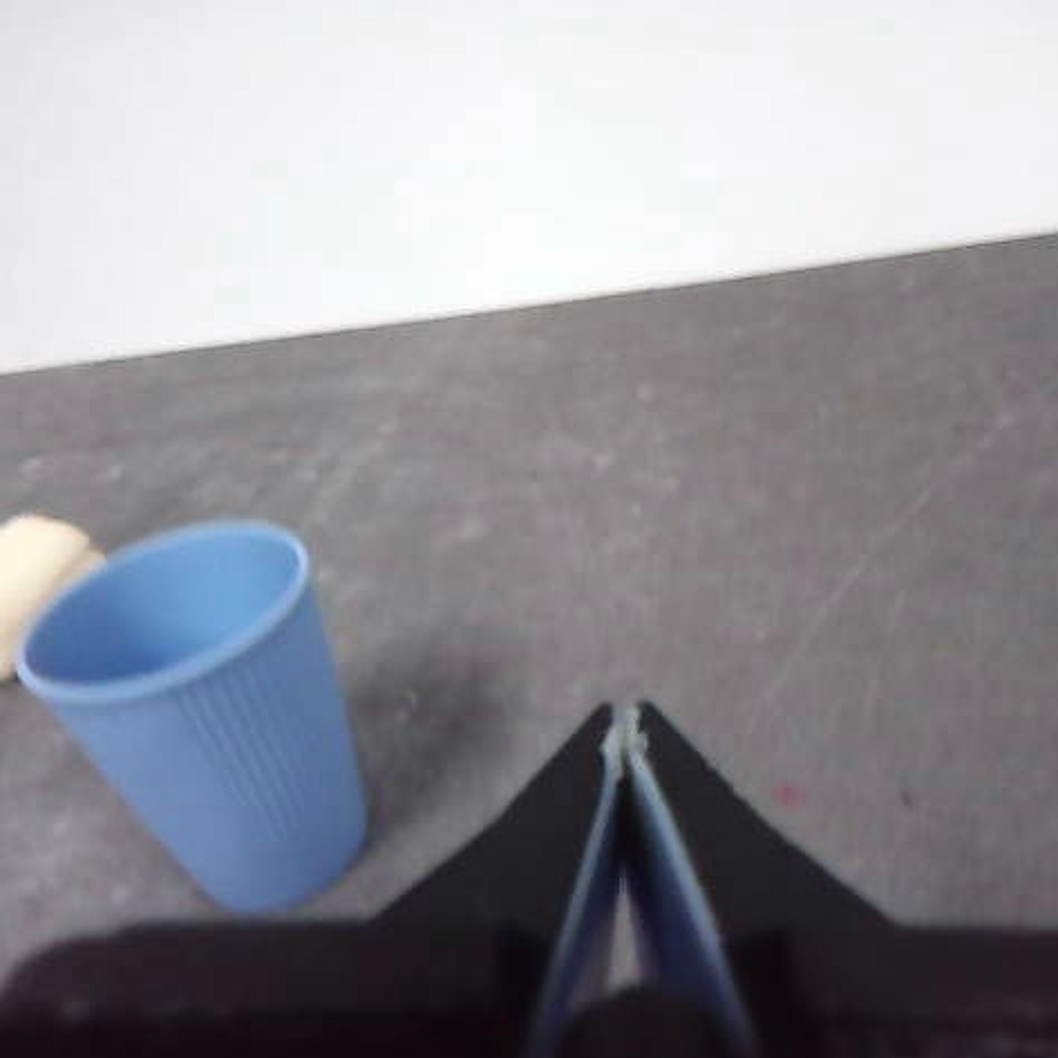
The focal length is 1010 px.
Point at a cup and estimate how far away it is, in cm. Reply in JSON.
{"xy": [242, 795], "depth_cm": 29.4}
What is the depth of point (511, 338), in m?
0.722
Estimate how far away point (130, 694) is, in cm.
26.1
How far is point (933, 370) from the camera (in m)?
0.559
